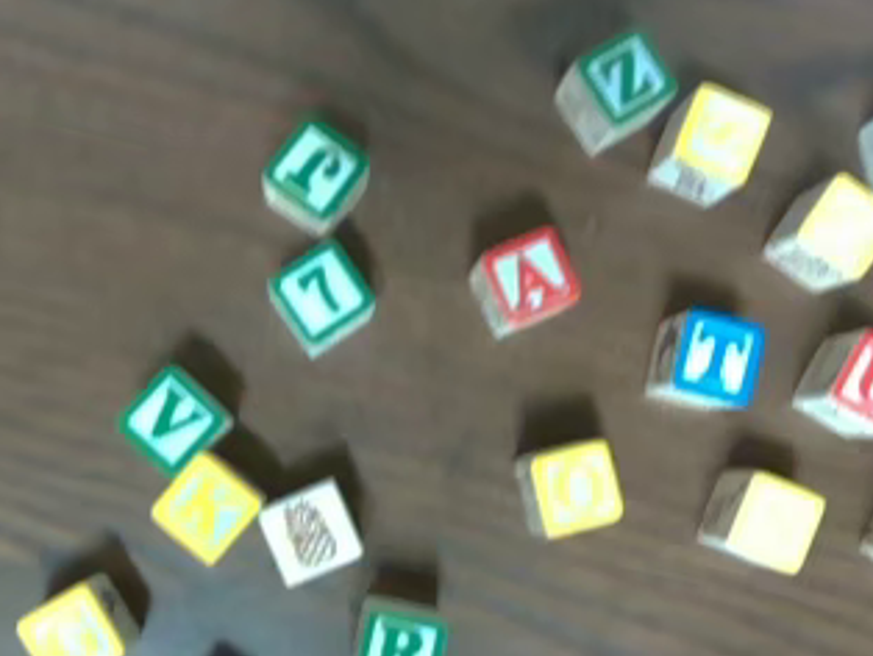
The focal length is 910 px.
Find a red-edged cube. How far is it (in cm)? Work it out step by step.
Pixel: (524, 276)
Edge pixels: (480, 300), (569, 262)
Span in the image = sqrt((569 - 480)^2 + (300 - 262)^2) = 97 px
Real span ≈ 3.6 cm
Distance from the camera = focal length * real span / span in the image = 910 * 3.6 / 97 = 33.8 cm
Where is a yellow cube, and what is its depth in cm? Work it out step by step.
Pixel: (209, 504)
Edge pixels: (180, 540), (234, 476)
Span in the image = sqrt((234 - 180)^2 + (540 - 476)^2) = 84 px
Real span ≈ 3.0 cm
Distance from the camera = focal length * real span / span in the image = 910 * 3.0 / 84 = 32.5 cm
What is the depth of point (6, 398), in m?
0.359
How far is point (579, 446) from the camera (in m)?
0.335
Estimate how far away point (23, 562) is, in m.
0.358
